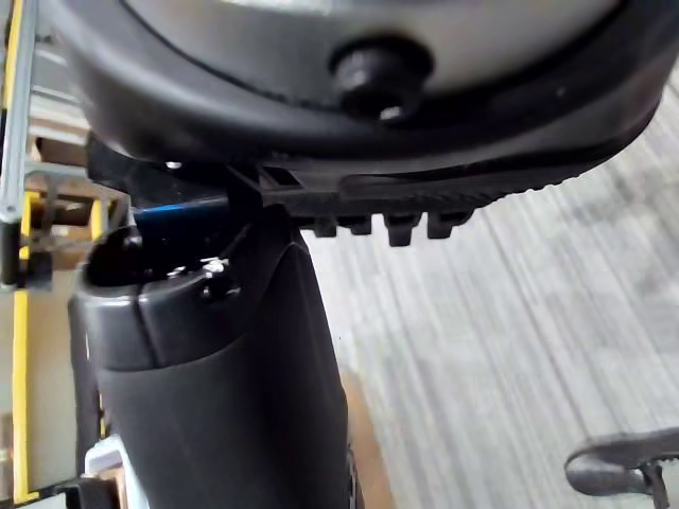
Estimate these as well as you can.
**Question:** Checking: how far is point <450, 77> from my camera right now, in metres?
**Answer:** ~0.053 metres.

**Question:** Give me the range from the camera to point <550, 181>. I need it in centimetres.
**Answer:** ~7.5 centimetres.

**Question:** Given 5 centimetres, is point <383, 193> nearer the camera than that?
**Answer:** No.

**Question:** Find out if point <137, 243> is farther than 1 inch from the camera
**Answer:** Yes.

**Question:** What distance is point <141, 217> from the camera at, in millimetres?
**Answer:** ~61 millimetres.

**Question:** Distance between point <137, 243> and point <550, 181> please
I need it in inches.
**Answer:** ~3.6 inches.

